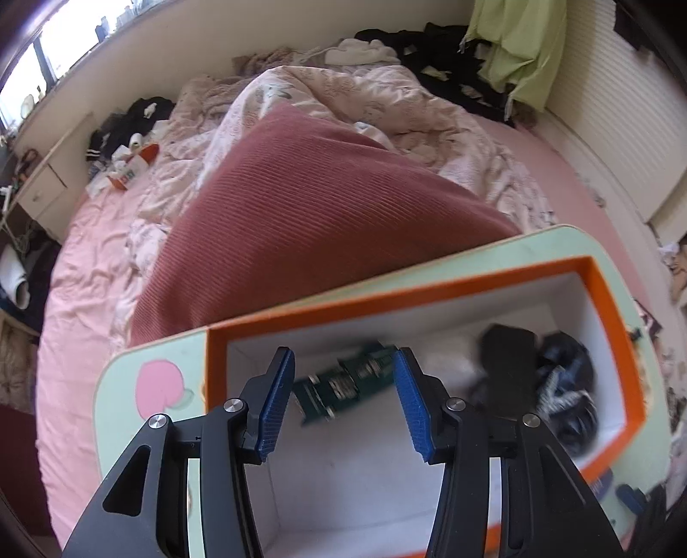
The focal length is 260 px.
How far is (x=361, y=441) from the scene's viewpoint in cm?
12.2

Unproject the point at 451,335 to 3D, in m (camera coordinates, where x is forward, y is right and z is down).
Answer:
(0.146, 0.065, 0.030)

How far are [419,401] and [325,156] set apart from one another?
0.626ft

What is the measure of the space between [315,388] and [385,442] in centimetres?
4.9

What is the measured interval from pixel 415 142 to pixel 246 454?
1.945ft

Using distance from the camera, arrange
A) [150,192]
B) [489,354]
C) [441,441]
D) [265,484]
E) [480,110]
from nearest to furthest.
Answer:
[441,441] → [265,484] → [489,354] → [150,192] → [480,110]

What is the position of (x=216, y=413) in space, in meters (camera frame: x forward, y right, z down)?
(0.066, -0.038, 0.038)

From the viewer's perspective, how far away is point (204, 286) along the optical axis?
17.8 centimetres

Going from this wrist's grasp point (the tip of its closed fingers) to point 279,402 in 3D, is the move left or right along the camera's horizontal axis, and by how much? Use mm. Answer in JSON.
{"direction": "left", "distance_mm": 21}

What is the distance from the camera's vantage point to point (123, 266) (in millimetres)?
466

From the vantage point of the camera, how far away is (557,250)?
0.192 meters

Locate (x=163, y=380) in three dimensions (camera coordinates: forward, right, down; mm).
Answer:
(160, -138, 73)

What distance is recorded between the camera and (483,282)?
0.372ft

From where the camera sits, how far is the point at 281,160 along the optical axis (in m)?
0.193

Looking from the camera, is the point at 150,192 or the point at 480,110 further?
the point at 480,110

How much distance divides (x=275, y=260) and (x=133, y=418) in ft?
0.586

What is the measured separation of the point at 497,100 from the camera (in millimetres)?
643

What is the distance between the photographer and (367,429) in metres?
0.125

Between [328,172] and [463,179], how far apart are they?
13.44 inches

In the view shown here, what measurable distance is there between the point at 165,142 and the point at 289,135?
0.763m

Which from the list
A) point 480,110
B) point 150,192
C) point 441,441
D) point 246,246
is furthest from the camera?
point 480,110

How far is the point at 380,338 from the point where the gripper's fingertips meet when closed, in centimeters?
2.5

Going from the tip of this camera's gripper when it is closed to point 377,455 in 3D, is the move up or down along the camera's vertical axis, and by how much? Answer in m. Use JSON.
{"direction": "down", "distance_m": 0.055}

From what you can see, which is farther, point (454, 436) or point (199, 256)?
point (199, 256)

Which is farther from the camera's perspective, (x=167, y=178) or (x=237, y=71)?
(x=237, y=71)

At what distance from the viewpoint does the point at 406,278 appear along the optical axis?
17.8cm

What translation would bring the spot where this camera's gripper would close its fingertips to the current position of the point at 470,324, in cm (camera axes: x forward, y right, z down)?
(1.7, 7.9, -1.1)
